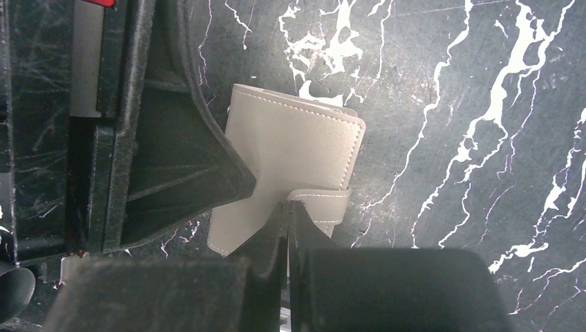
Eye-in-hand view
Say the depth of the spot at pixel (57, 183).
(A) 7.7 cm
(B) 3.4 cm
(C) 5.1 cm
A

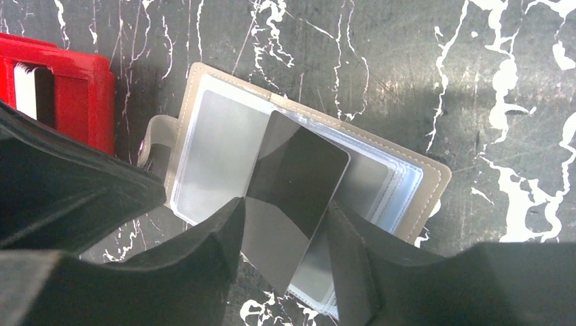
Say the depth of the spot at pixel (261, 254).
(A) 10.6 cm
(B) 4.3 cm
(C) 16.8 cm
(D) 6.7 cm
C

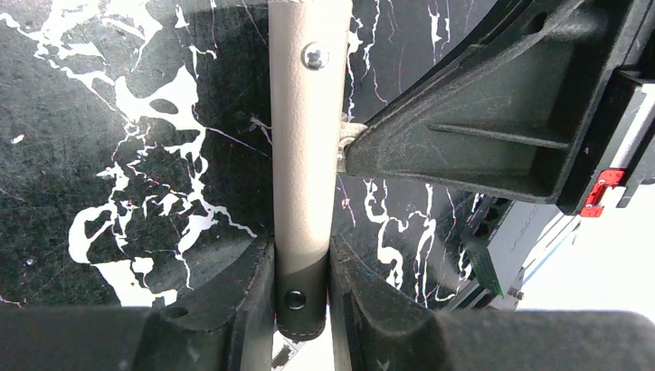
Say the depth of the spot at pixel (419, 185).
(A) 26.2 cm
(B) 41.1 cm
A

